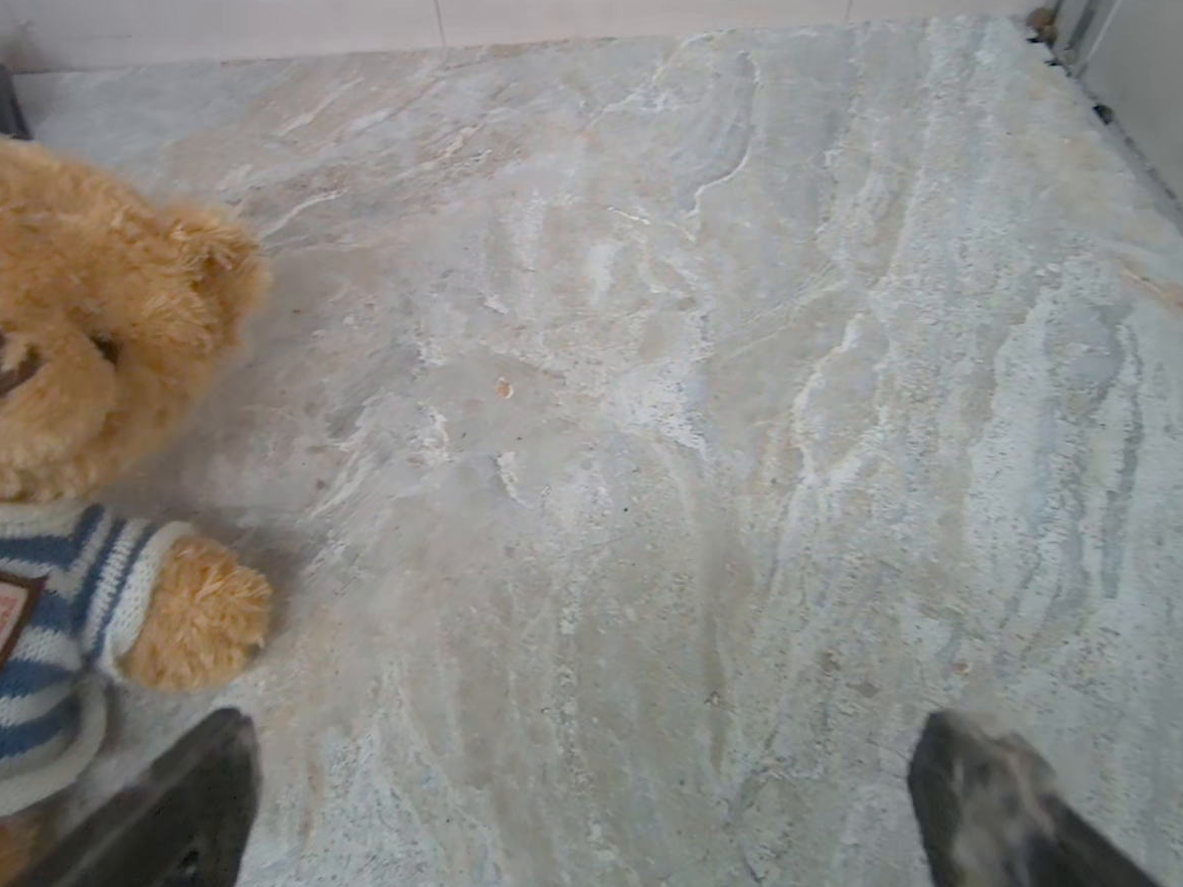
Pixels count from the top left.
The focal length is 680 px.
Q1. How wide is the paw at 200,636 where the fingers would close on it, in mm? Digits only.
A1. 38

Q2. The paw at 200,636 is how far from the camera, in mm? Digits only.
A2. 228

